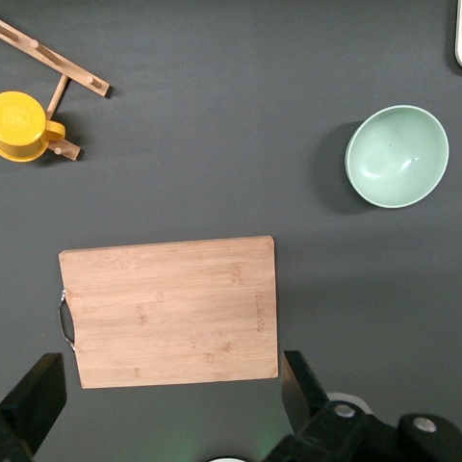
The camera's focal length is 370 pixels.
If you had to point to where the yellow cup is, would you point left or right of centre?
left
Pushing it away from the image centre, which direction does the yellow cup go: right or left?
left
